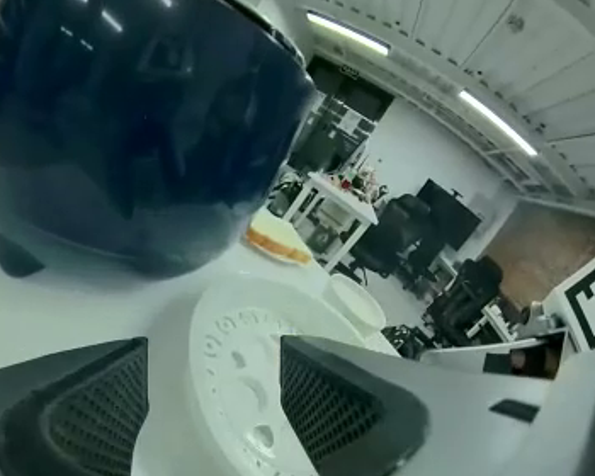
> What's the distance from my viewpoint to pixel column 361, row 203 (centimeters)?
Somewhere near 242.5 cm.
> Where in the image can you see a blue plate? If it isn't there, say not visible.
not visible
> Find a rice cooker and give the pixel. If it isn't there, say not visible.
column 123, row 118
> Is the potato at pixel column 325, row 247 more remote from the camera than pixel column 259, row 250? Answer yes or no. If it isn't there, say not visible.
not visible
